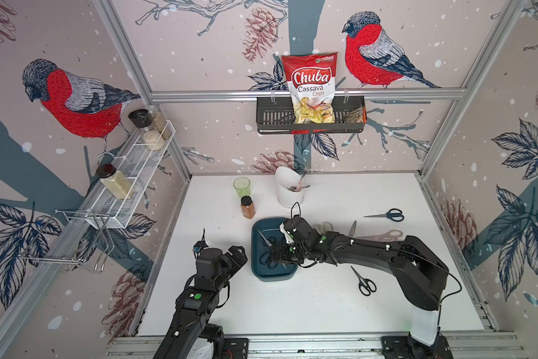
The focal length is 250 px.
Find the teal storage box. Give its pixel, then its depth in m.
(264, 231), 1.006 m
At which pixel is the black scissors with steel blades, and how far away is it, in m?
(353, 229), 1.024 m
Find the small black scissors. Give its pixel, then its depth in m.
(273, 257), 0.846 m
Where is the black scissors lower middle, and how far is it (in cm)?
(273, 259), 84.5 cm
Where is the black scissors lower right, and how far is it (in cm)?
(366, 286), 87.0 cm
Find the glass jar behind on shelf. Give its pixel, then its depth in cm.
(159, 121), 86.2 cm
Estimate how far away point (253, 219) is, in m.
1.07
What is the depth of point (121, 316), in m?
0.81
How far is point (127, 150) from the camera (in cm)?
80.8
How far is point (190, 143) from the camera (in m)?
1.14
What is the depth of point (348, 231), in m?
1.01
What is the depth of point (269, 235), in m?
1.00
